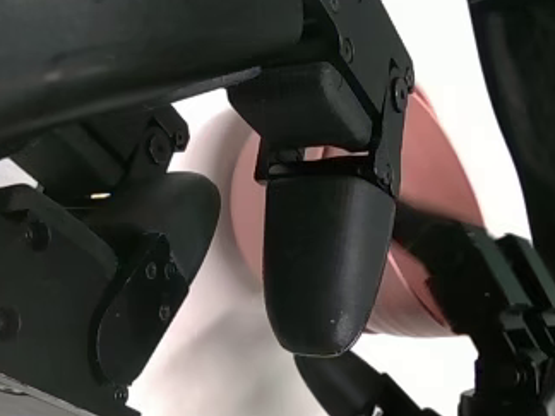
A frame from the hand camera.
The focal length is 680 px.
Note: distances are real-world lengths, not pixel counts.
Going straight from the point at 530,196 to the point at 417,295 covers 75.5 cm.
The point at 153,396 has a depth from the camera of 29.6 cm.
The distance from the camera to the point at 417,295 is 27.0 cm.
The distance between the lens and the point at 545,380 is 22.7 cm.
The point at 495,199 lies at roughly 57.5 cm from the camera.
